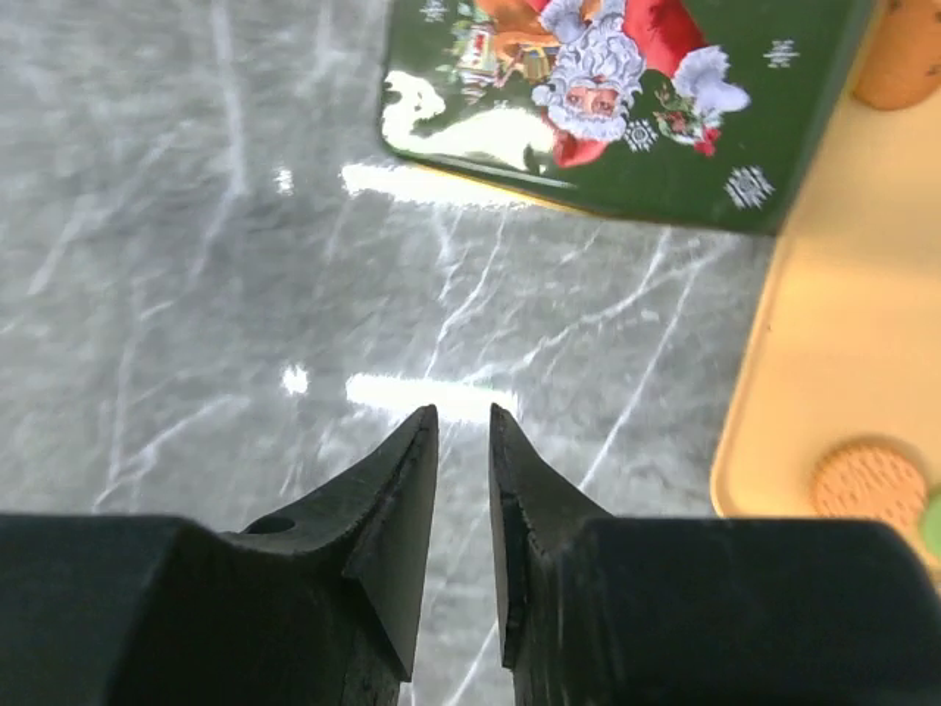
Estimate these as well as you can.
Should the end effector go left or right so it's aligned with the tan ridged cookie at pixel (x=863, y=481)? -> right
